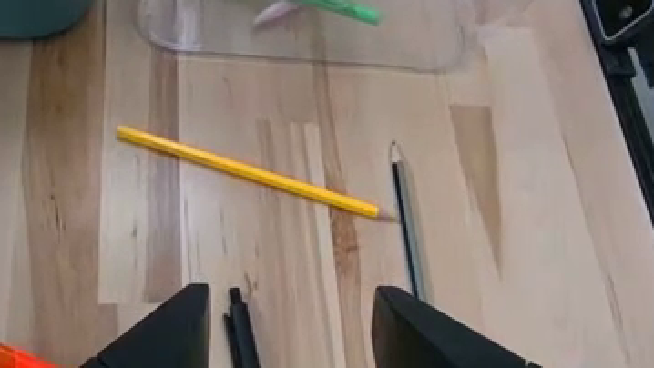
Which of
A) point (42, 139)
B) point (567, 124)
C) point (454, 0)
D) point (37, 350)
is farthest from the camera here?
point (567, 124)

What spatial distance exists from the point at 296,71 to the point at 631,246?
250 millimetres

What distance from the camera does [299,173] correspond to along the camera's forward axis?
36.2 centimetres

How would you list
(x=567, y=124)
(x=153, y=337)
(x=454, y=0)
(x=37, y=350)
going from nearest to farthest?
(x=153, y=337), (x=37, y=350), (x=454, y=0), (x=567, y=124)

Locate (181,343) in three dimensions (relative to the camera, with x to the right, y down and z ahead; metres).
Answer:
(-0.020, 0.021, 0.077)

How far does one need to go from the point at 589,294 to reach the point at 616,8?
0.220m

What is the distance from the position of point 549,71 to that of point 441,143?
0.380 ft

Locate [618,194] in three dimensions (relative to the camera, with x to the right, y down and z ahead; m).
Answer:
(0.196, 0.008, 0.431)

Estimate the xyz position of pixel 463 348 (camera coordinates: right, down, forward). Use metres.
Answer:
(0.018, 0.022, 0.082)

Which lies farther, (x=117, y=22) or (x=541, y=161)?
(x=541, y=161)

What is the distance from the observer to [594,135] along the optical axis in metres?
0.446

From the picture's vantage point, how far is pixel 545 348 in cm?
36.7

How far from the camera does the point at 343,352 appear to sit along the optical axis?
32.6cm

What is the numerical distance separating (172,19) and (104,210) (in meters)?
0.121

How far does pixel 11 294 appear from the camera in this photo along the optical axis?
0.924 feet

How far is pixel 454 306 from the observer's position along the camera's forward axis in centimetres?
35.8

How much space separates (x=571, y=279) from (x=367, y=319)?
14.2cm

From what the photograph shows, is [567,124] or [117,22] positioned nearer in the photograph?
[117,22]

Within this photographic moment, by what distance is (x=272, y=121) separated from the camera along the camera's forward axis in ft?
1.216

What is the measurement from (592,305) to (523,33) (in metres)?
0.204

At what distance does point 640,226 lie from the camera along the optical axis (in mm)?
426

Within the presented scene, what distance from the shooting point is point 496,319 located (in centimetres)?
36.4

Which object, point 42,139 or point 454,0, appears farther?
point 454,0
